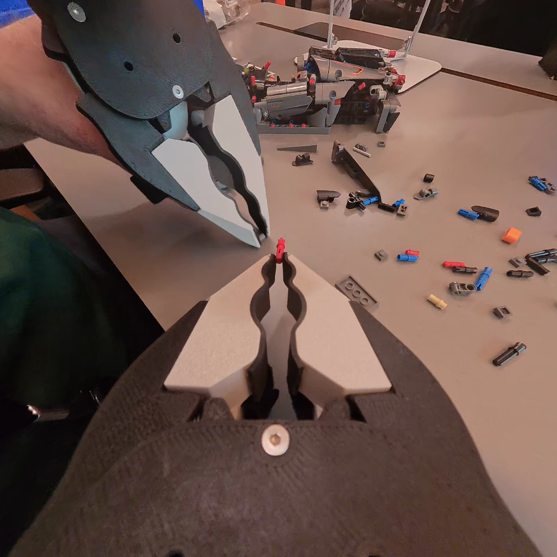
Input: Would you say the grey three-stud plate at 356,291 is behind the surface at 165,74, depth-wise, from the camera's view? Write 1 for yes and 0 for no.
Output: 1
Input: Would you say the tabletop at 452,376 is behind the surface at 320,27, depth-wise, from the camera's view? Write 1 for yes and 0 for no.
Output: 0
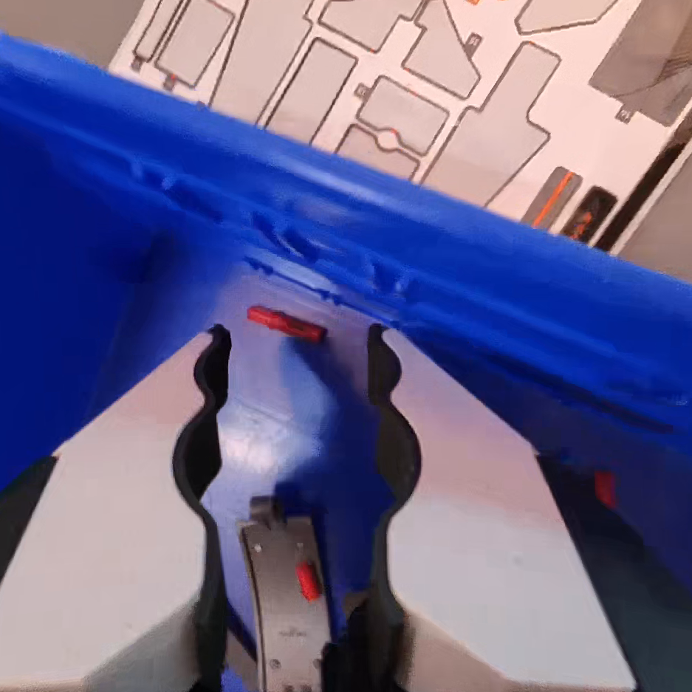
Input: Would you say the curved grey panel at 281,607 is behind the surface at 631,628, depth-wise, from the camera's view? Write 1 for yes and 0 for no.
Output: 1
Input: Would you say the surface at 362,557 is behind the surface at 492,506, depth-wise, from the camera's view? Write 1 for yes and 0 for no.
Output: 1
